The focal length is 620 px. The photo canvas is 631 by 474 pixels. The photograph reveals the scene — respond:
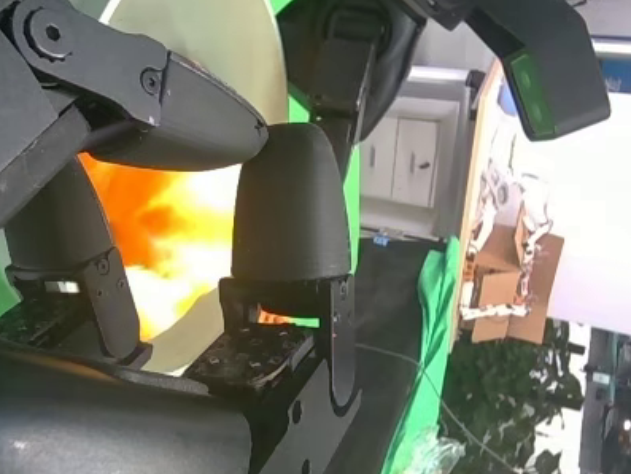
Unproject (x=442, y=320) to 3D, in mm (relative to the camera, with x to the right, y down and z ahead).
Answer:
(266, 178, 1326)

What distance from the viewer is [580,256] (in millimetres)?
2532

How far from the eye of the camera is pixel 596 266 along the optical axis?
2534 millimetres

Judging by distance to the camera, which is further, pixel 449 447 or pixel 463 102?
pixel 463 102

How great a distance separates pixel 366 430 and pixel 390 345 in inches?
7.73

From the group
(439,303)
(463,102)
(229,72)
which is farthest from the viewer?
(463,102)

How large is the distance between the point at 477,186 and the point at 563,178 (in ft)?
1.51

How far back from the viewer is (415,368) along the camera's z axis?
3.860 feet

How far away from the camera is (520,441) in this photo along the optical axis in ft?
14.46

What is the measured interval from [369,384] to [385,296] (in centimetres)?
22.4

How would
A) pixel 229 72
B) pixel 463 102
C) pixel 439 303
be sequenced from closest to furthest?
pixel 229 72 → pixel 439 303 → pixel 463 102

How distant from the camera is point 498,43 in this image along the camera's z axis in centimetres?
34.9

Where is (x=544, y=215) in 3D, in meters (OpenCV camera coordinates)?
(0.845, -0.076, 2.389)

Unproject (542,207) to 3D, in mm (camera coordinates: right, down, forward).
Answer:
(837, -105, 2386)

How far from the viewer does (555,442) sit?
4.40 m

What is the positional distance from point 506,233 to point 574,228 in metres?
0.30

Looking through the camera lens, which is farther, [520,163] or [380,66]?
[520,163]

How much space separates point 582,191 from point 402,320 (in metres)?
1.43

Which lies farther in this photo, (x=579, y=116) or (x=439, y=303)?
(x=439, y=303)

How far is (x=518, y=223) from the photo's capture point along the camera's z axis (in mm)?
2353

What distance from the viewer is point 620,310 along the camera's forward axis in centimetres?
261.9

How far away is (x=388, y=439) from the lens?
1056 mm

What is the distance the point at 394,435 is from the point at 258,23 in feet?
2.91
